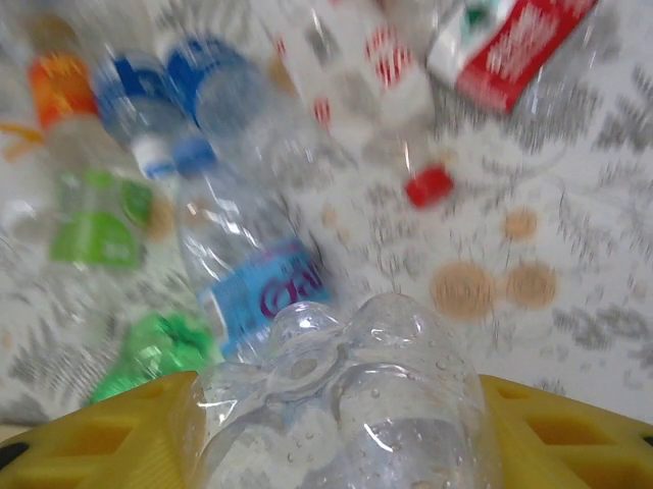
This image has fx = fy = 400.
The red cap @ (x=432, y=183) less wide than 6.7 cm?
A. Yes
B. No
A
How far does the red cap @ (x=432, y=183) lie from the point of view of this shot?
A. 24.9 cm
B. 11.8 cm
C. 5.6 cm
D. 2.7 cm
A
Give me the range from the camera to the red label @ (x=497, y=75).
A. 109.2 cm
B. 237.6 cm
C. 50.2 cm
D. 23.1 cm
D
